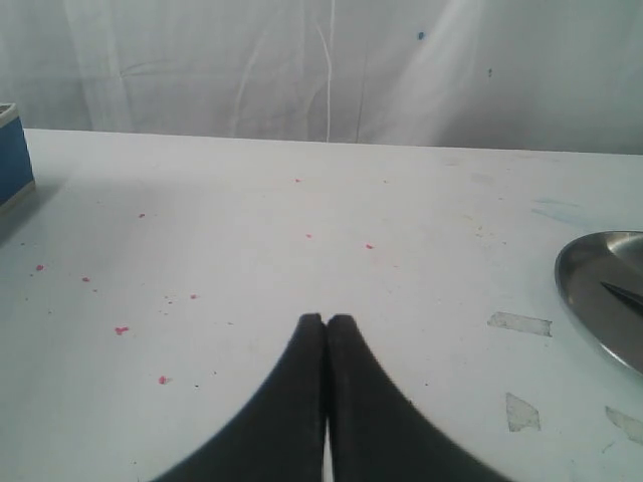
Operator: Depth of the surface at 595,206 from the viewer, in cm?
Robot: approx. 61.0 centimeters
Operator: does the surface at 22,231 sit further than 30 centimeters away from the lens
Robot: yes
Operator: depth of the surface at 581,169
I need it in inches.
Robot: approx. 28.2 inches
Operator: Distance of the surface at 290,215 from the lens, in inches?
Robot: approx. 20.8 inches
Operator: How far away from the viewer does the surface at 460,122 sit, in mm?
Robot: approx. 782 millimeters
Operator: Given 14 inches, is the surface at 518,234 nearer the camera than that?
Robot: no
